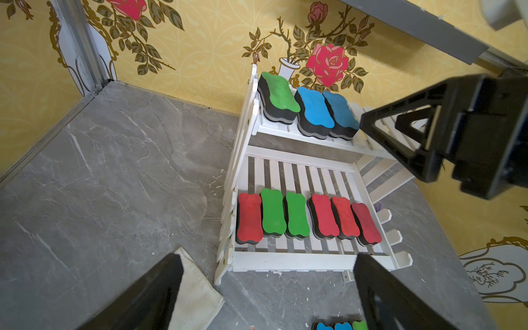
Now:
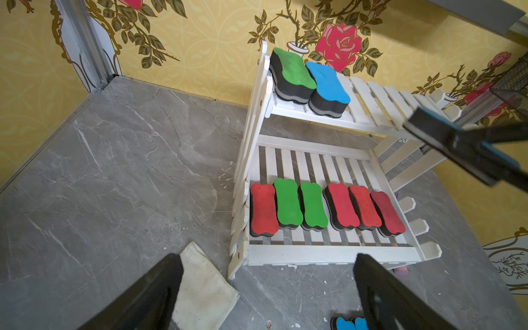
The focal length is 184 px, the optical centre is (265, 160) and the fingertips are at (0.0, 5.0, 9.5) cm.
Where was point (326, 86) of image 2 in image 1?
[314, 112]
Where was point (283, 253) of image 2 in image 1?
[266, 260]
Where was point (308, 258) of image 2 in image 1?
[290, 265]
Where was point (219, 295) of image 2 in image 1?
[204, 300]
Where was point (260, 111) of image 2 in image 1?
[247, 128]
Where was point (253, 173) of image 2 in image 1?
[241, 183]
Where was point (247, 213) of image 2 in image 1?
[234, 221]
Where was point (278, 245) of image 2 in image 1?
[262, 252]
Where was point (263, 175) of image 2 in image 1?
[252, 184]
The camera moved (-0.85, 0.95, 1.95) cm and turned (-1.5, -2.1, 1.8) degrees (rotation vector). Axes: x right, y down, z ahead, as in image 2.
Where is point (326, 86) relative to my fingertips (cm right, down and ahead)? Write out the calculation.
Same point in image 1: (314, 112)
Lens distortion: small, but non-square pixels can throw off triangulation
Depth by eye ≈ 19.3 cm
Right of the camera ≈ 6.4 cm
Down from the camera ≈ -7.2 cm
From the fingertips = (right, down, depth) − fingertips = (6.4, -7.2, 19.3) − (0.0, 5.0, 9.5) = (6.4, -12.2, 9.8) cm
Between the fingers? no
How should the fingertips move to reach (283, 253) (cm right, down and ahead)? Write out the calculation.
Same point in image 1: (266, 260)
Lens distortion: small
Corrected for the turn = (266, 260) rotated by (1.5, 2.1, -1.8) degrees = (276, 254)
Disparity in x = 276 − 283 = -7 px, too small to triangulate
Depth by eye ≈ 23.9 cm
Right of the camera ≈ 2.4 cm
Down from the camera ≈ 11.3 cm
From the fingertips = (right, down, depth) − fingertips = (2.4, 11.3, 23.9) − (0.0, 5.0, 9.5) = (2.4, 6.3, 14.4) cm
Between the fingers? no
